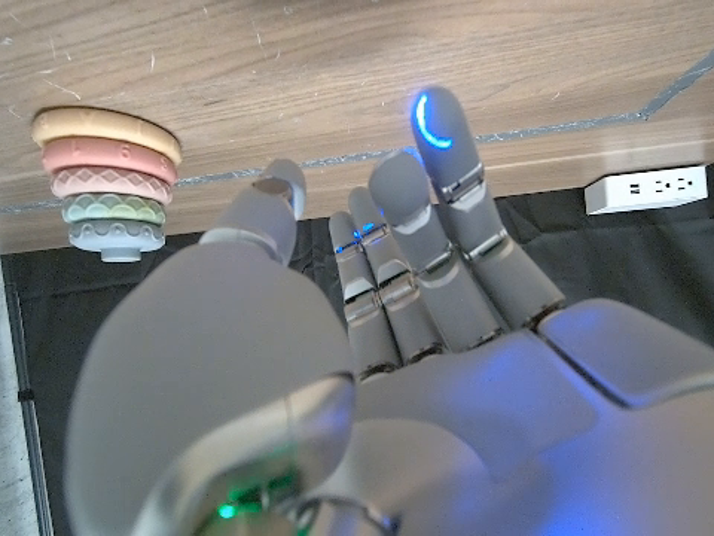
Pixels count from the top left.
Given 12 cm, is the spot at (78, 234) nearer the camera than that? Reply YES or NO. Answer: NO
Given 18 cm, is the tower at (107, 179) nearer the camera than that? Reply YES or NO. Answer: NO
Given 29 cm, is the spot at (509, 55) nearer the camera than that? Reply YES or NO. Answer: YES
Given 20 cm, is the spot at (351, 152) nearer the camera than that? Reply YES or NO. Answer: NO
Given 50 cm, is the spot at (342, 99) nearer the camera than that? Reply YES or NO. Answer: YES
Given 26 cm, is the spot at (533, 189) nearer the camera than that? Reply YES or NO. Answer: NO
